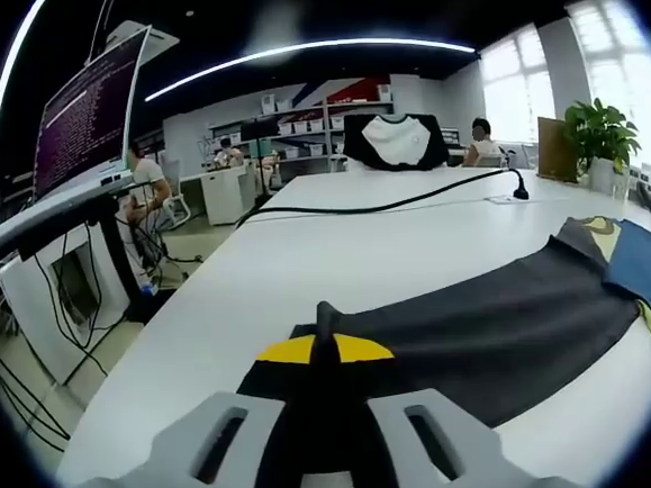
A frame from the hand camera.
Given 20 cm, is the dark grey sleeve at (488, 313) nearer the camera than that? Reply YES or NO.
YES.

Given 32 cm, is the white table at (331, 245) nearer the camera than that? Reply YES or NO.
YES.

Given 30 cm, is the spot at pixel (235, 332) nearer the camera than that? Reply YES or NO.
YES.

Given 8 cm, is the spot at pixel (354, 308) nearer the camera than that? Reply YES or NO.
NO.

